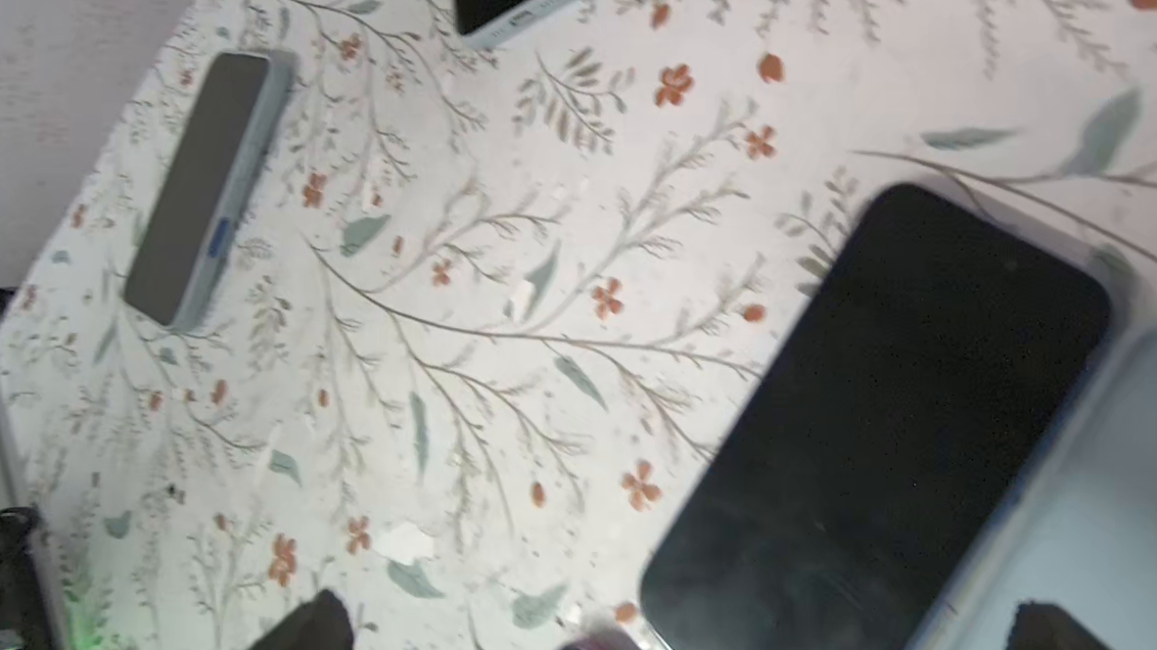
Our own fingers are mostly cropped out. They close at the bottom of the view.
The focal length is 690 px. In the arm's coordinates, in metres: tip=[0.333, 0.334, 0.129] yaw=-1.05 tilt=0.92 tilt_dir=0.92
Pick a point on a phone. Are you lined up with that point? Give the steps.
Phone: at (864, 476)
Where the gripper would land if it went straight down: (865, 594)
Error right in the image ≈ 0.002 m
Error up in the image ≈ 0.028 m
Image right, in the arm's axes = (cos(yaw), sin(yaw)) = (cos(-1.05), sin(-1.05)) = (0.498, -0.867)
Image up, in the arm's axes = (-sin(yaw), cos(yaw)) = (0.867, 0.498)
Move = error right × image right + error up × image up = 0.002 × (0.498, -0.867) + 0.028 × (0.867, 0.498) = (0.025, 0.012) m
Goal = tip + move = (0.333, 0.334) + (0.025, 0.012) = (0.358, 0.346) m
Distance to move = √(0.025² + 0.012²) = 0.028 m
Lined up (within 0.02 m)? 0.028 ≥ 0.02, so no
